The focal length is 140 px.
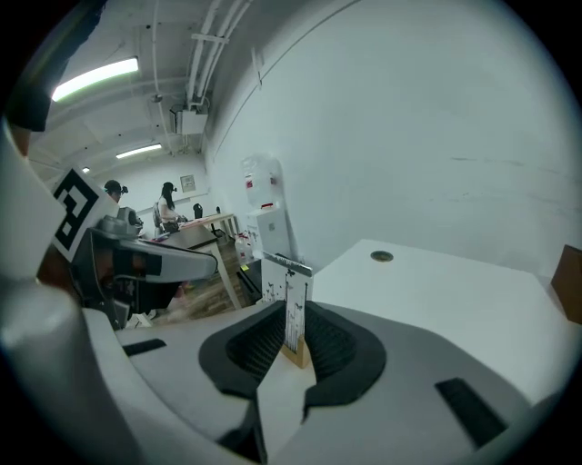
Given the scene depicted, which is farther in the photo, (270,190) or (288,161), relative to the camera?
(270,190)

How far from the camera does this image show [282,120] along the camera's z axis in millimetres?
894

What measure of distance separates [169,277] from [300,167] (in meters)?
0.99

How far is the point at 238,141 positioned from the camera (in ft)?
5.13

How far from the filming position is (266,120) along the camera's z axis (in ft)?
3.36

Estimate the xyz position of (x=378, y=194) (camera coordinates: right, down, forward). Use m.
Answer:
(0.414, -0.189, 0.593)

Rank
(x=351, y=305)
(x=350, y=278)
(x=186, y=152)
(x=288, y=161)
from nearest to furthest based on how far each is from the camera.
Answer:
(x=351, y=305), (x=350, y=278), (x=288, y=161), (x=186, y=152)

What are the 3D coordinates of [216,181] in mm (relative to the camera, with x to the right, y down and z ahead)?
(-1917, -1319, 3075)

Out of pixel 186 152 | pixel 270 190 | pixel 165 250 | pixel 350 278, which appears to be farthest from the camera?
pixel 186 152

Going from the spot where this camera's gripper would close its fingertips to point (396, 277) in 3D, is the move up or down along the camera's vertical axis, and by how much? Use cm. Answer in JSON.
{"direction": "down", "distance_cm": 5.3}

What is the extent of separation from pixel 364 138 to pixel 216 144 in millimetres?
3032

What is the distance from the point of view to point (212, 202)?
433.9 centimetres

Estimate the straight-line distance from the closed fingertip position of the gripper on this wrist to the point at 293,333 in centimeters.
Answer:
8.7

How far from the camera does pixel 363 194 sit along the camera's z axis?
0.66m

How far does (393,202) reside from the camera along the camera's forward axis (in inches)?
21.68

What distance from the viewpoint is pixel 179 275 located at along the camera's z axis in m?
0.11

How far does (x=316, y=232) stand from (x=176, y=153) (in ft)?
17.46

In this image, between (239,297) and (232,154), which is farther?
(232,154)

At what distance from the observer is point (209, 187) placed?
13.372 ft

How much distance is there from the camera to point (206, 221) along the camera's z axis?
2.13 metres

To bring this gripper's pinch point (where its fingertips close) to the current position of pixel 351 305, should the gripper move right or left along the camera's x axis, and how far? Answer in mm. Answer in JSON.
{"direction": "right", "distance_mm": 120}

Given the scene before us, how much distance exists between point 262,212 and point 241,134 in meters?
1.20

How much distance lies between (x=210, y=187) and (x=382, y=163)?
4.78 m

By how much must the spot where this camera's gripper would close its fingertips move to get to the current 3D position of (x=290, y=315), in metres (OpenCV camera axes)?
(0.004, 0.047, 0.047)

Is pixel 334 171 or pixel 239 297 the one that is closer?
pixel 334 171

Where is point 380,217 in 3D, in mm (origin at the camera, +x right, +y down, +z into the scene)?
(437, -81, 621)

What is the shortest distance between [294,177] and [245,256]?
4.281ft
